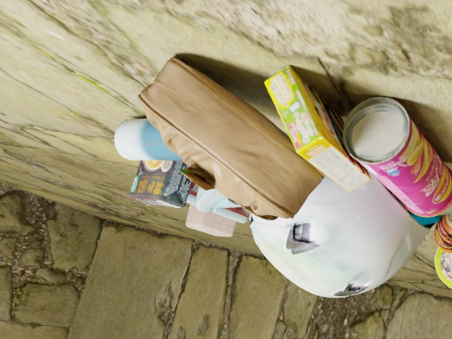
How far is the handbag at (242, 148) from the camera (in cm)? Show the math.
Endpoints: (147, 86), (302, 205)
True span ≈ 20.8 cm
Span in the image = √((302 - 147)² + (205 - 86)²) = 195 px
Focal length ≈ 680 px
Distance = focal length × true span / span in the image = 680 × 20.8 / 195 = 72.5 cm
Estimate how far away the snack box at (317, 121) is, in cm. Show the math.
Endpoints: (281, 69), (348, 191)
True span ≈ 14.0 cm
Span in the image = √((348 - 281)² + (191 - 69)²) = 139 px
Distance = focal length × true span / span in the image = 680 × 14.0 / 139 = 68.5 cm
